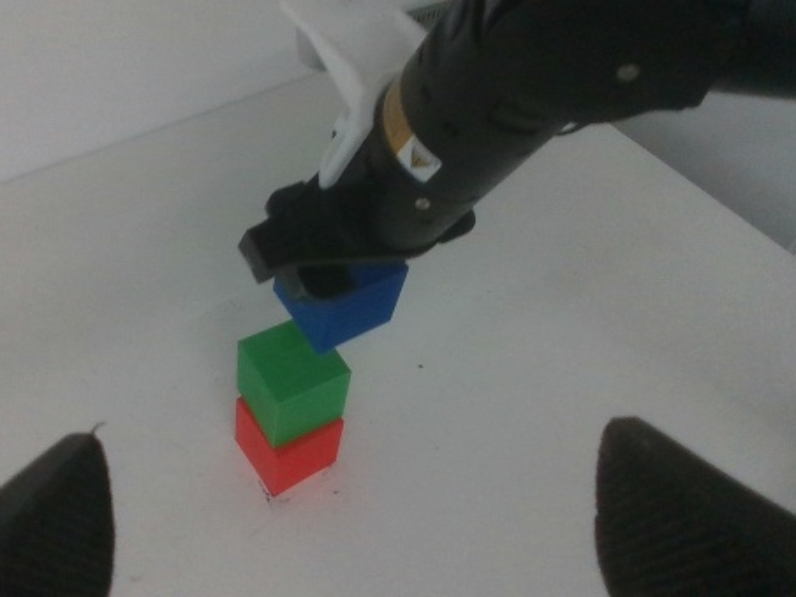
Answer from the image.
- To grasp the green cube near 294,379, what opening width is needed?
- approx. 6.2 centimetres
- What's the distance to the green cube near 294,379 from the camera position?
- approx. 44.9 centimetres
